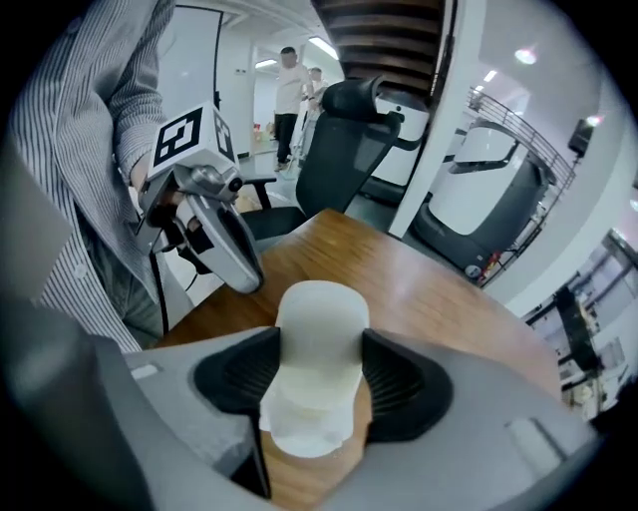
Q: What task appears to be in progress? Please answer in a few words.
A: Gripping a white object above a table
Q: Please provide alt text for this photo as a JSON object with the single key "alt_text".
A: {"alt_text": "A gripper with black fingers holds a white object over a wooden table in an office, while a person in a striped shirt stands nearby with a handheld device bearing a black-and-white marker."}
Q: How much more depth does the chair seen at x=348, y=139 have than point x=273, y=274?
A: The gap is 26.8 centimetres.
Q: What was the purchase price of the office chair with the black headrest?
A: The price of the chair cannot be determined from the photo.
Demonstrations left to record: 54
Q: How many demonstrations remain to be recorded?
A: There are 54 demonstrations left to record.
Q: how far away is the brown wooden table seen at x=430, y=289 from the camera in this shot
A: It's 23.7 centimetres away.
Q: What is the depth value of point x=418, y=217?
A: Its depth is about 109.0 centimetres.
